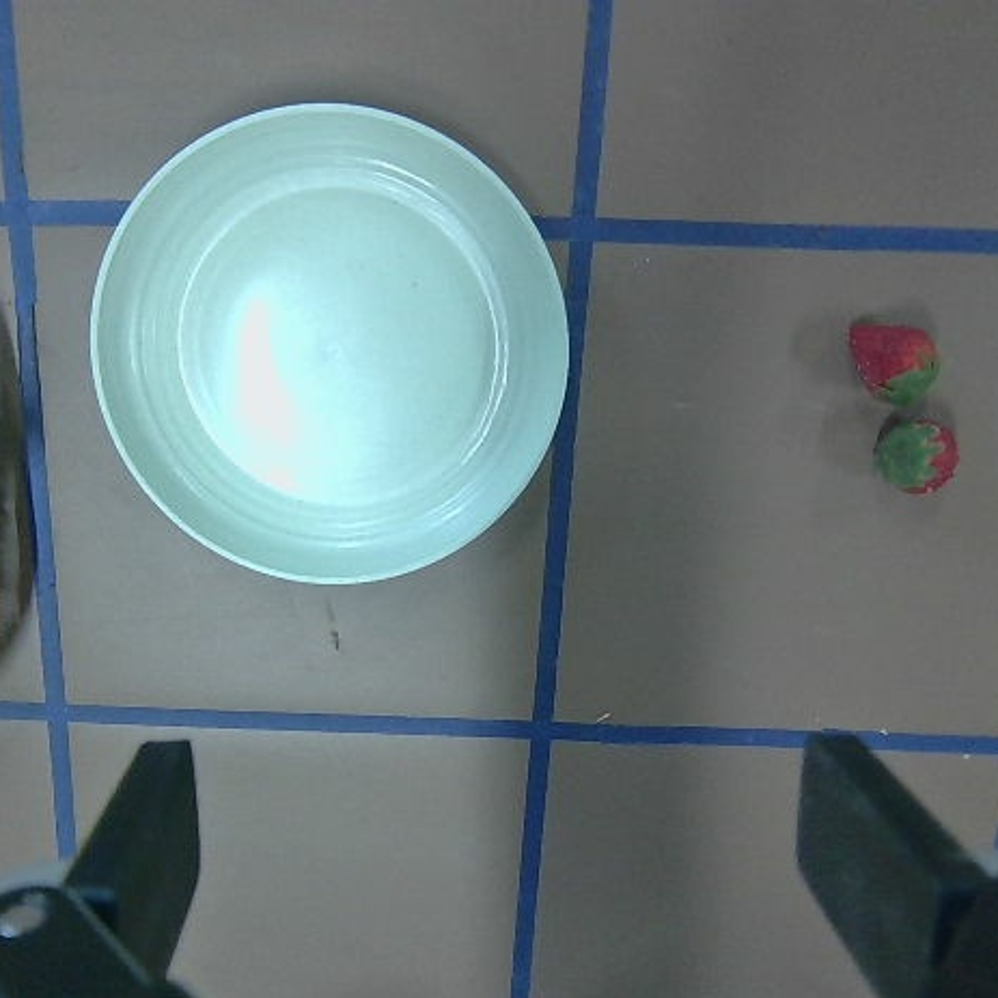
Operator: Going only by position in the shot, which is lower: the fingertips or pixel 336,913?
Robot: Pixel 336,913 is lower in the shot.
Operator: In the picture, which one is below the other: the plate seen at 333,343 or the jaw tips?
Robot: In the picture, the jaw tips are below the plate seen at 333,343.
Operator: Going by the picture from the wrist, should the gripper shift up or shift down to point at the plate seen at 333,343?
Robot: Direction: up.
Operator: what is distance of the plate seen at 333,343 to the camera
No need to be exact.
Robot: Maybe 0.43 metres.
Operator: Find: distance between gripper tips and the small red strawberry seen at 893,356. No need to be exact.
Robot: Roughly 0.33 metres.
